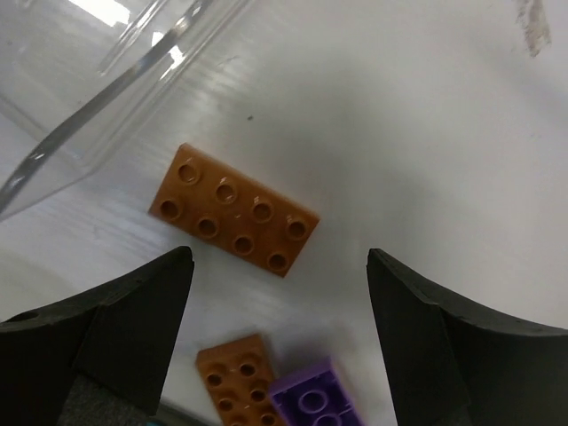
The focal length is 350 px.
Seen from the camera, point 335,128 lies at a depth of 144 millimetres.
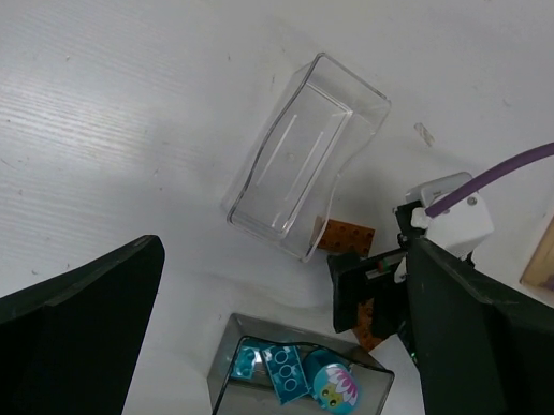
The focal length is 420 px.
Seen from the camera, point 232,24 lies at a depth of 377 millimetres.
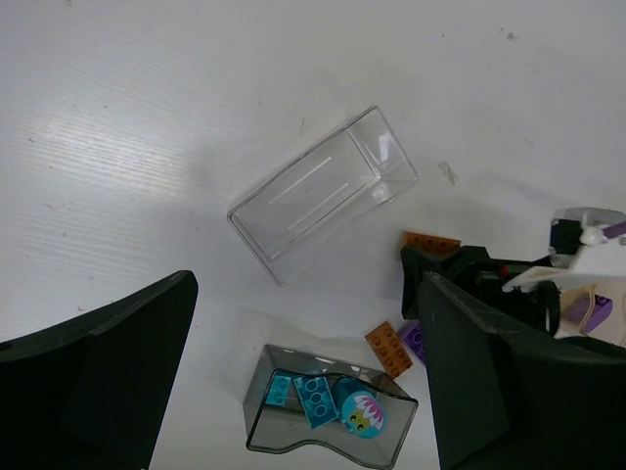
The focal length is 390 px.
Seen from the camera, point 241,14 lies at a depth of 344 millimetres.
